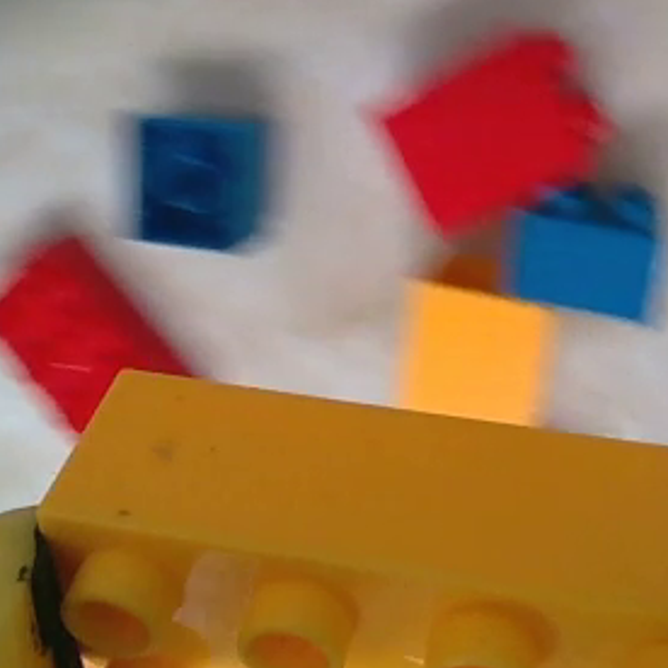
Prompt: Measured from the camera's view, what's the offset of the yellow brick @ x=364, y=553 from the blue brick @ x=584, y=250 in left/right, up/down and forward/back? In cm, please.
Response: Left 4.1 cm, down 1.7 cm and back 12.8 cm.

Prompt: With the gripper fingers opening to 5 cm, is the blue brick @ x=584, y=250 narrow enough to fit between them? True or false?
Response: True.

